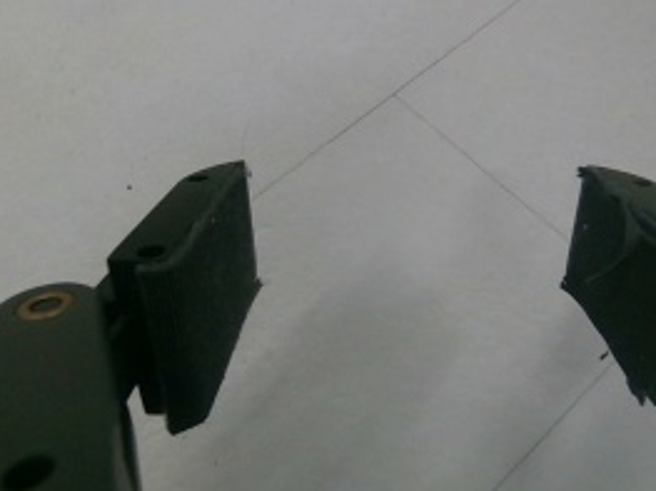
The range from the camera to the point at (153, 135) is 0.16 m.
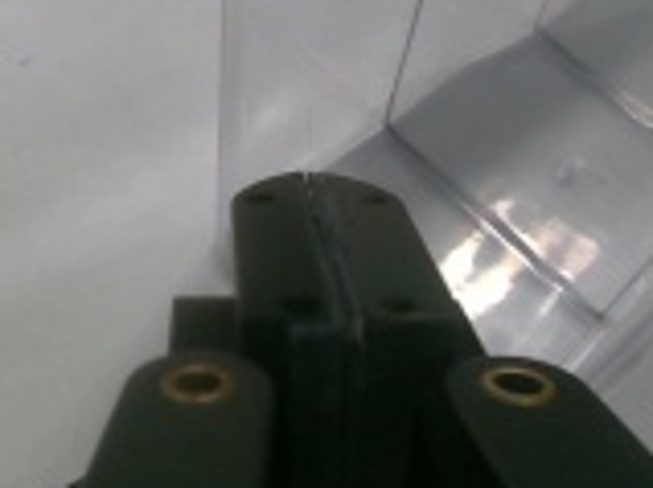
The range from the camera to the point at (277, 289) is 0.09 m.
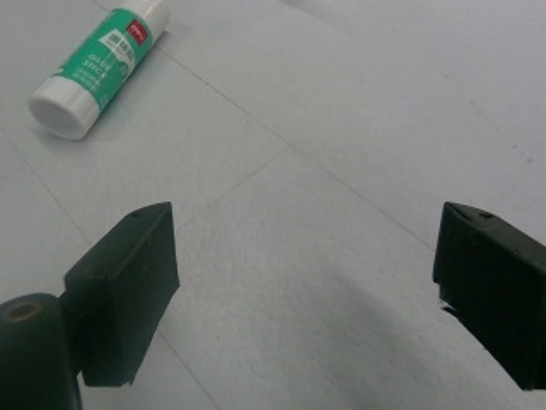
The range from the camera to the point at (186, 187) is 0.16 m.
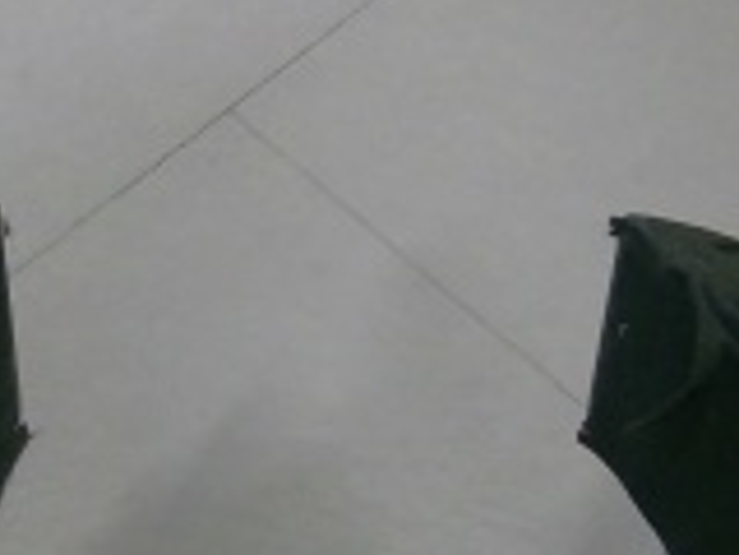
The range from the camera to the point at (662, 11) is 0.18 m.
